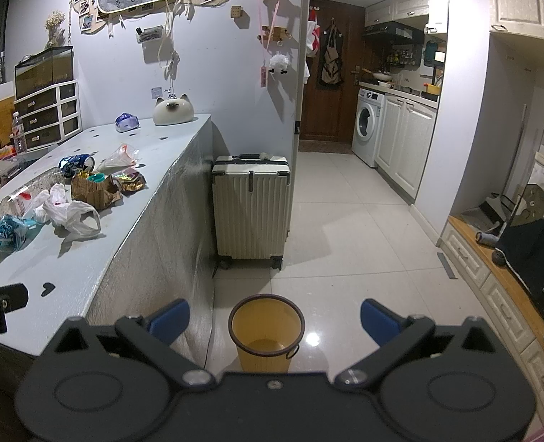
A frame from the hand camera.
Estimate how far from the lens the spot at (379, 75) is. ~8.4 ft
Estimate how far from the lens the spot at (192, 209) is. ~2.7 ft
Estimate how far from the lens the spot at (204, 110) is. ~3.8 ft
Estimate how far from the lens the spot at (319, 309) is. ~3.9 ft
